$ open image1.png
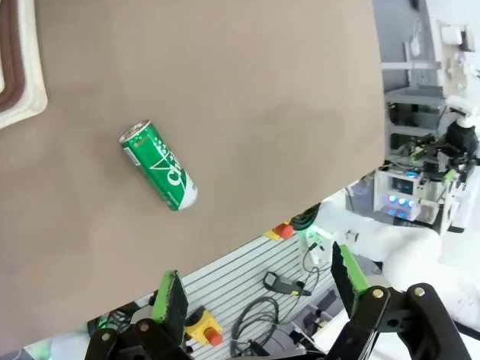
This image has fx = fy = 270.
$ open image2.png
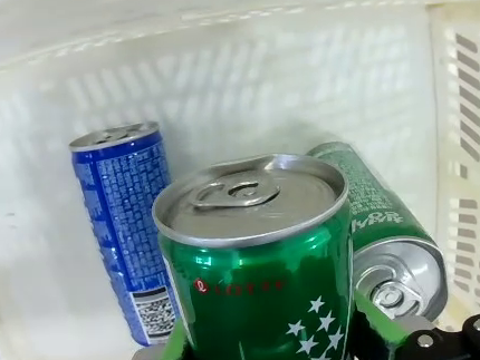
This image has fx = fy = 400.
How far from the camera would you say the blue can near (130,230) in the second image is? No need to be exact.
~209 millimeters

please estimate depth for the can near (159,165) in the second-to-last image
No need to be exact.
~354 millimeters

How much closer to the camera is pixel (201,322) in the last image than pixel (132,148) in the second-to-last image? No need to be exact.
228 millimeters

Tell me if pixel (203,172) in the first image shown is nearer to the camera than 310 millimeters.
nope

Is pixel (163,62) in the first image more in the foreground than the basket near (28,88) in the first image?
nope

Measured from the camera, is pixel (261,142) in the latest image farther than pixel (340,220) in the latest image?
yep

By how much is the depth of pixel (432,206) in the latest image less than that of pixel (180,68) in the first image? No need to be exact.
100 millimeters

